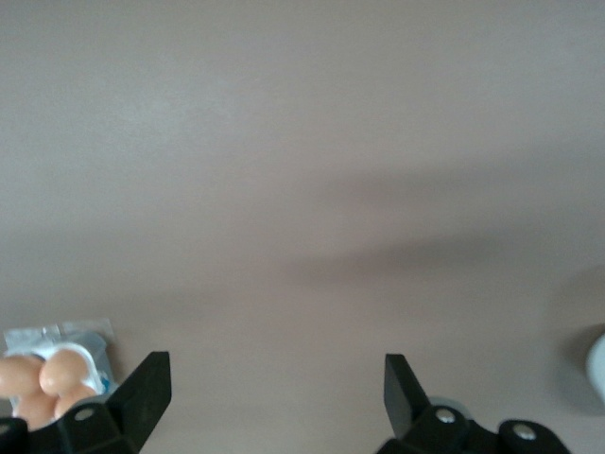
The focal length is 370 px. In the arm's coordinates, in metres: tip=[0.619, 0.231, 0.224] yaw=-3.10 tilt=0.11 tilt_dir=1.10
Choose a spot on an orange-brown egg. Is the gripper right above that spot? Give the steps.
Orange-brown egg: pixel (63, 371)
Going straight down, the gripper lands at: (303, 240)
Error right in the picture ≈ -0.251 m
Error up in the picture ≈ -0.128 m
Picture right, in the arm's axes = (cos(yaw), sin(yaw)) = (cos(-3.10), sin(-3.10)) = (-0.999, -0.042)
Picture up, in the arm's axes = (-sin(yaw), cos(yaw)) = (0.042, -0.999)
Move = error right × picture right + error up × picture up = -0.251 × (-0.999, -0.042) + (-0.128) × (0.042, -0.999) = (0.245, 0.138) m
New position = tip + move = (0.619, 0.231) + (0.245, 0.138) = (0.864, 0.369) m
Distance to move = √(0.245² + 0.138²) = 0.281 m
Lined up (within 0.02 m)? 0.281 ≥ 0.02, so no
